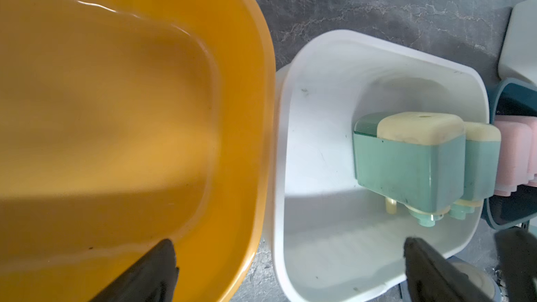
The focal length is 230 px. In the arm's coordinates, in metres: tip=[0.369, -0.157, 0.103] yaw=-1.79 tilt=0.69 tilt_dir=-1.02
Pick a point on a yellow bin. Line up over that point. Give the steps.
Yellow bin: pixel (115, 59)
Going straight down, the gripper lands at: (261, 229)
Error right in the picture ≈ -0.065 m
Error up in the picture ≈ 0.085 m
Picture right, in the arm's axes = (cos(yaw), sin(yaw)) = (cos(-1.79), sin(-1.79)) = (-0.217, -0.976)
Picture up, in the arm's axes = (-sin(yaw), cos(yaw)) = (0.976, -0.217)
Move = error right × picture right + error up × picture up = -0.065 × (-0.217, -0.976) + 0.085 × (0.976, -0.217) = (0.097, 0.045) m
Target = tip + move = (0.369, -0.157) + (0.097, 0.045) = (0.466, -0.112) m
Length of the move = √(0.097² + 0.045²) = 0.107 m
Lined up before moving (within 0.02 m)? 0.107 ≥ 0.02, so no
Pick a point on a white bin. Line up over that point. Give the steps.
White bin: pixel (336, 239)
Going straight down, the gripper lands at: (261, 229)
Error right in the picture ≈ 0.095 m
Error up in the picture ≈ -0.049 m
Picture right, in the arm's axes = (cos(yaw), sin(yaw)) = (cos(-1.79), sin(-1.79)) = (-0.217, -0.976)
Picture up, in the arm's axes = (-sin(yaw), cos(yaw)) = (0.976, -0.217)
Move = error right × picture right + error up × picture up = 0.095 × (-0.217, -0.976) + (-0.049) × (0.976, -0.217) = (-0.068, -0.082) m
Target = tip + move = (0.369, -0.157) + (-0.068, -0.082) = (0.301, -0.239) m
Length of the move = √((-0.068)² + (-0.082)²) = 0.107 m
Lined up before moving (within 0.02 m)? 0.107 ≥ 0.02, so no
